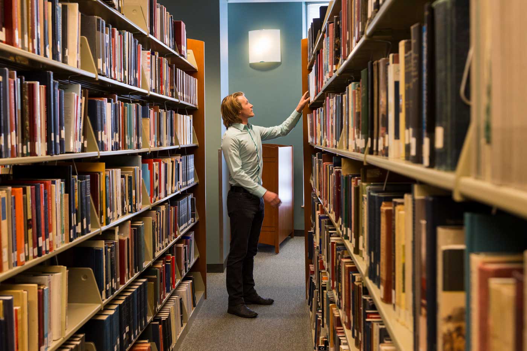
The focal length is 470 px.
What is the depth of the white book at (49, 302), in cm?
160.3
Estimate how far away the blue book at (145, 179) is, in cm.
270.5
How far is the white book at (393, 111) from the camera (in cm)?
106.6
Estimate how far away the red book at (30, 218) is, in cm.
147.9
